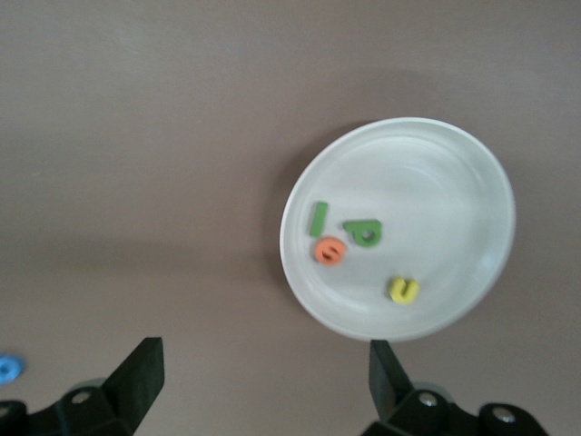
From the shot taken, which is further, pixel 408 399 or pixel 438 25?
pixel 438 25

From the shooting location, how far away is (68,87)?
270 millimetres

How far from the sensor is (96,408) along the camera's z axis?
10.1 centimetres

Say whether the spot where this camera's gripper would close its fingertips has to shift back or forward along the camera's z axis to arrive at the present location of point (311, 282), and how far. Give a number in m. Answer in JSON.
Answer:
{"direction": "forward", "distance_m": 0.152}

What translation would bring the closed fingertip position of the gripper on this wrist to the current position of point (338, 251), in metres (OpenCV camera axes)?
(0.051, -0.032, 0.145)

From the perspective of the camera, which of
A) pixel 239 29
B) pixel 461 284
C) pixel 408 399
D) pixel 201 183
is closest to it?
pixel 408 399

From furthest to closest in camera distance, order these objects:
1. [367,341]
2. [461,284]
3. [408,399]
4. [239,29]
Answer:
[367,341] → [461,284] → [239,29] → [408,399]

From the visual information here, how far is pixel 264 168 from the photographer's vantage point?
29.5cm

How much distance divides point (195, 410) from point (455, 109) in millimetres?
385

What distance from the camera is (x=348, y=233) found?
1.025ft

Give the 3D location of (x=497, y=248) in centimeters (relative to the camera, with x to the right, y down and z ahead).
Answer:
(17.8, 2.5, 30.4)

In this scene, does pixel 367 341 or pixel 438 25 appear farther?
pixel 367 341

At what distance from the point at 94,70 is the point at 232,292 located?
0.22m

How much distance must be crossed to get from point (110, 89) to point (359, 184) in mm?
214

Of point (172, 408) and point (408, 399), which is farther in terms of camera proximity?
point (172, 408)

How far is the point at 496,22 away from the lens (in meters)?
0.27

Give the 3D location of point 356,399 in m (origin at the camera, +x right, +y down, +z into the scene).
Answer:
(0.068, 0.192, 0.374)

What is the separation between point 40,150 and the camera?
0.927ft

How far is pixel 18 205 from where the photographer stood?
29.5cm

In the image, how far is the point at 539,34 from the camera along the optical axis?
0.898ft

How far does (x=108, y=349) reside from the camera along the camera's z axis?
342mm

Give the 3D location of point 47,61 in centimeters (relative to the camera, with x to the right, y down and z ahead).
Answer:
(-18.6, -12.0, 26.4)

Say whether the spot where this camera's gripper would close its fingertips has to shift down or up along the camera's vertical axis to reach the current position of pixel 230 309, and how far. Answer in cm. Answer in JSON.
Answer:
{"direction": "down", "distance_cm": 2.6}

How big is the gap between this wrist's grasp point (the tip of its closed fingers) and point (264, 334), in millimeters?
189

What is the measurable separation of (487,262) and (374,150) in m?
0.14

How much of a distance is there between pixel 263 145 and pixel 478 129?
0.18 metres

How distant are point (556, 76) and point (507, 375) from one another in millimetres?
297
